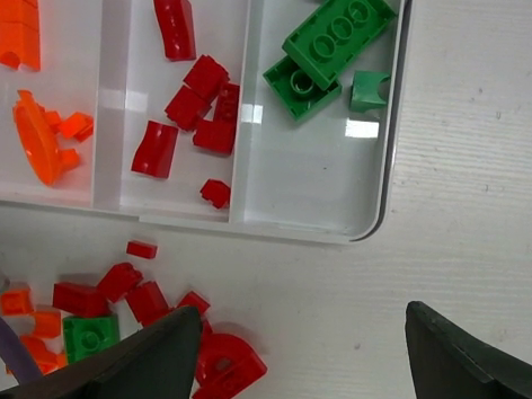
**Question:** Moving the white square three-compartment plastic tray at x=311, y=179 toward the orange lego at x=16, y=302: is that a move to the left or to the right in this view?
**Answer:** left

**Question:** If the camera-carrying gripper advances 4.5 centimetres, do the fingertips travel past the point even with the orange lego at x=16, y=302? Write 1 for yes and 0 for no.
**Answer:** 0

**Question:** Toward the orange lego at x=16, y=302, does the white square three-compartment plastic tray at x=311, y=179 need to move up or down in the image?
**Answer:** down

